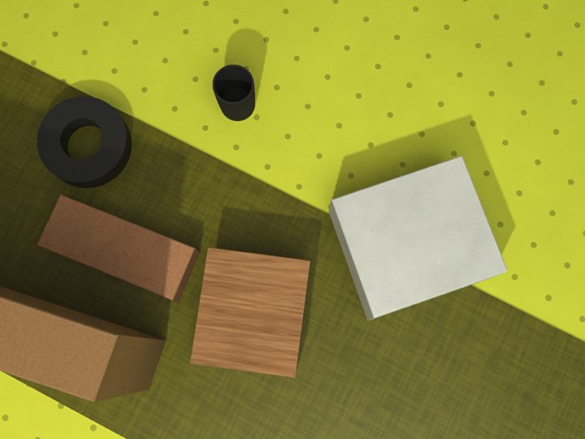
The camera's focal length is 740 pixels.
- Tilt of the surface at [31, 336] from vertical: 90 deg
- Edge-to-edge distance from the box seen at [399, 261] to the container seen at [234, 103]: 0.10 m
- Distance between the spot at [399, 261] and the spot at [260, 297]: 0.10 m
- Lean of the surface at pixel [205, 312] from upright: 90 deg
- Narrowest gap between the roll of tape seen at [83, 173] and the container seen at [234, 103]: 0.07 m
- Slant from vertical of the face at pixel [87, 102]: 90 deg
